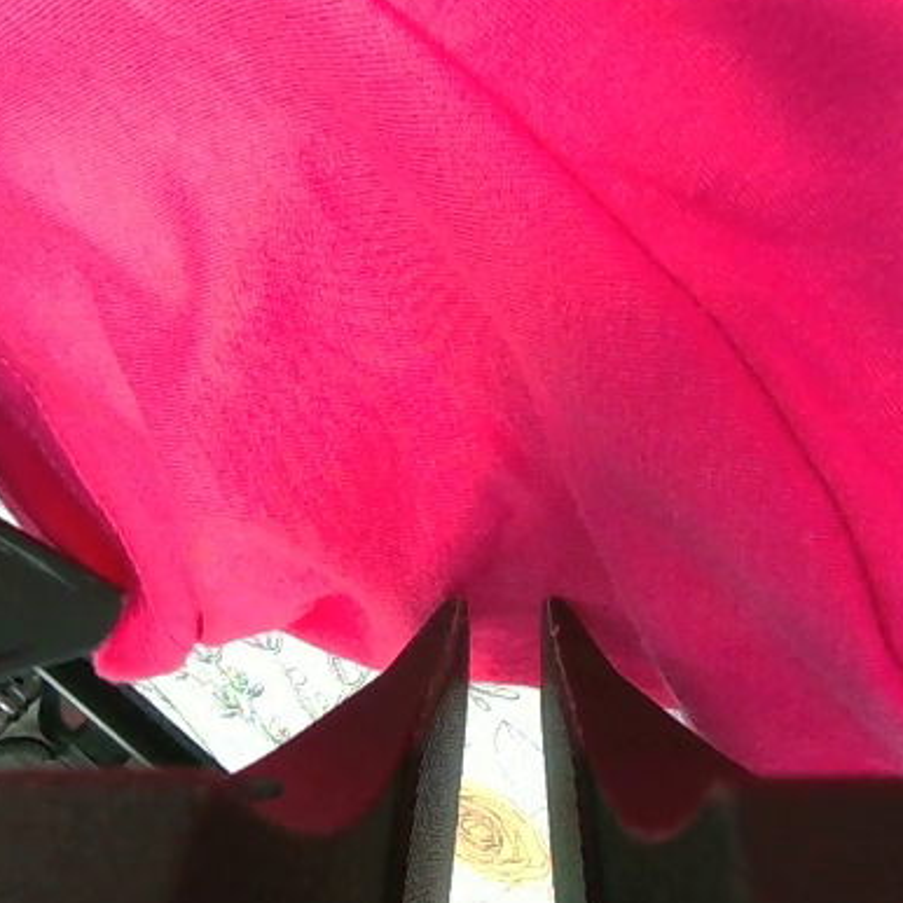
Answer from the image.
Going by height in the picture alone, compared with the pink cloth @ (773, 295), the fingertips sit lower.
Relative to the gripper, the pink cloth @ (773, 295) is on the right.
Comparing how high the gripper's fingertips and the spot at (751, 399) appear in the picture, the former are lower.
